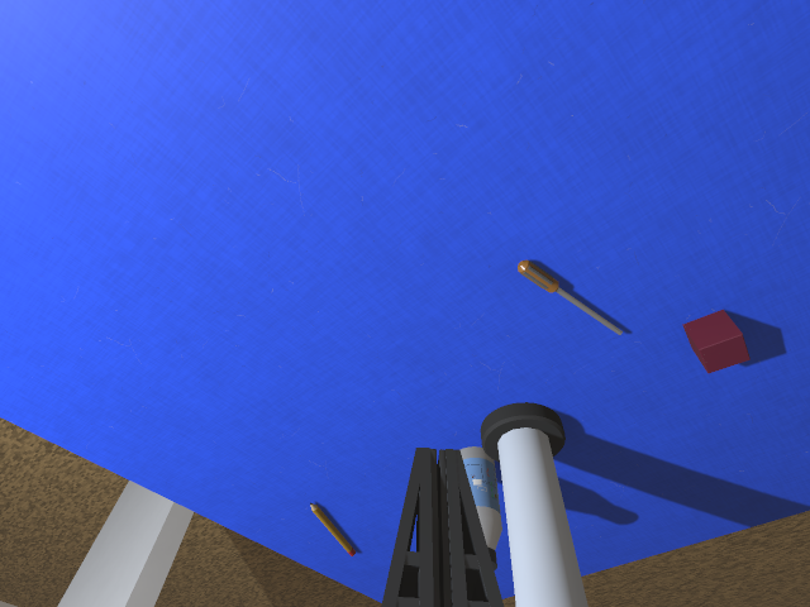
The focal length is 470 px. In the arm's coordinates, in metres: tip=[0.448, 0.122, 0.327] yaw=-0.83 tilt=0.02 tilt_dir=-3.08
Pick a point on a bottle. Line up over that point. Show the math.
Bottle: at (485, 495)
Spot straight below the gripper: (434, 139)
Error right in the picture ≈ 0.082 m
Error up in the picture ≈ -0.356 m
Picture right, in the arm's axes = (cos(yaw), sin(yaw)) = (cos(-0.83), sin(-0.83)) = (0.675, -0.738)
Picture up, in the arm's axes = (-sin(yaw), cos(yaw)) = (0.738, 0.675)
Move = error right × picture right + error up × picture up = 0.082 × (0.675, -0.738) + (-0.356) × (0.738, 0.675) = (-0.207, -0.301) m
New position = tip + move = (0.448, 0.122) + (-0.207, -0.301) = (0.241, -0.179) m
Length of the move = √((-0.207)² + (-0.301)²) = 0.365 m
Lined up before moving (within 0.02 m)? 0.365 ≥ 0.02, so no
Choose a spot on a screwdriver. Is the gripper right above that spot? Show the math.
Screwdriver: at (553, 286)
Spot straight below the gripper: (434, 139)
Error right in the picture ≈ 0.109 m
Error up in the picture ≈ -0.113 m
Picture right, in the arm's axes = (cos(yaw), sin(yaw)) = (cos(-0.83), sin(-0.83)) = (0.675, -0.738)
Picture up, in the arm's axes = (-sin(yaw), cos(yaw)) = (0.738, 0.675)
Move = error right × picture right + error up × picture up = 0.109 × (0.675, -0.738) + (-0.113) × (0.738, 0.675) = (-0.010, -0.157) m
New position = tip + move = (0.448, 0.122) + (-0.010, -0.157) = (0.438, -0.035) m
Length of the move = √((-0.010)² + (-0.157)²) = 0.157 m
Lined up (within 0.02 m)? 0.157 ≥ 0.02, so no
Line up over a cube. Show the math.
Cube: at (716, 342)
Spot straight below the gripper: (434, 139)
Error right in the picture ≈ 0.250 m
Error up in the picture ≈ -0.146 m
Picture right, in the arm's axes = (cos(yaw), sin(yaw)) = (cos(-0.83), sin(-0.83)) = (0.675, -0.738)
Picture up, in the arm's axes = (-sin(yaw), cos(yaw)) = (0.738, 0.675)
Move = error right × picture right + error up × picture up = 0.250 × (0.675, -0.738) + (-0.146) × (0.738, 0.675) = (0.061, -0.283) m
New position = tip + move = (0.448, 0.122) + (0.061, -0.283) = (0.509, -0.161) m
Length of the move = √(0.061² + (-0.283)²) = 0.289 m
Lined up before moving (within 0.02 m)? 0.289 ≥ 0.02, so no
